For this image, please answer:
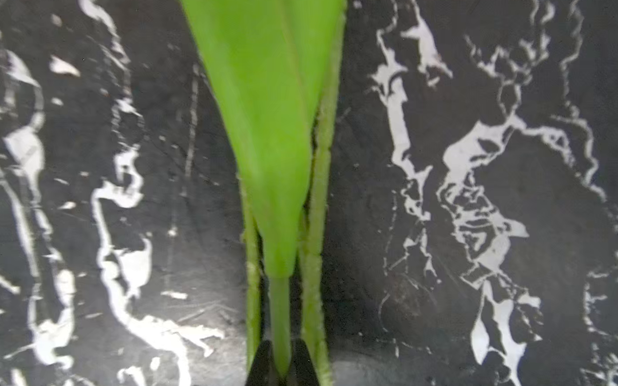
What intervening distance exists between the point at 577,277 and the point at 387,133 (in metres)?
0.086

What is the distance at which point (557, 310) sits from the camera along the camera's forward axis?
0.122m

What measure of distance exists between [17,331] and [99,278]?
0.045 m

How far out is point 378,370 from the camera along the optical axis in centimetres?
12.3

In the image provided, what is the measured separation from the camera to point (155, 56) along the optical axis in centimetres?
10.8

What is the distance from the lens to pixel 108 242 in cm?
11.5

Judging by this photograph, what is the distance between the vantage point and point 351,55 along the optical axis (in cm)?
11.0

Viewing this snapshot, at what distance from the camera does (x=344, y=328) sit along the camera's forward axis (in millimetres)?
121

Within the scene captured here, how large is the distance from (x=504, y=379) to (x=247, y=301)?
104 millimetres

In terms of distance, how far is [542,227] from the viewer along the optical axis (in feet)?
0.388

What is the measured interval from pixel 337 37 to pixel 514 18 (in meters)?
0.062

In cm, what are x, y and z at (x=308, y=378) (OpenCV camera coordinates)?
(-0.1, 4.4, 7.7)

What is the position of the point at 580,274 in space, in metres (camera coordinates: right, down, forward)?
(0.100, 0.028, 0.121)

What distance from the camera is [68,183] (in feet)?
0.369

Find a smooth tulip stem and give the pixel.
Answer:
(280, 312)
